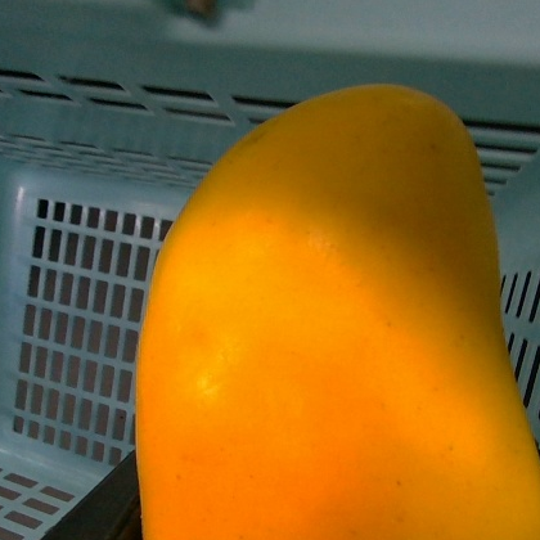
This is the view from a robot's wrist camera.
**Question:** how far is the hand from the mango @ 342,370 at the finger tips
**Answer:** 41 mm.

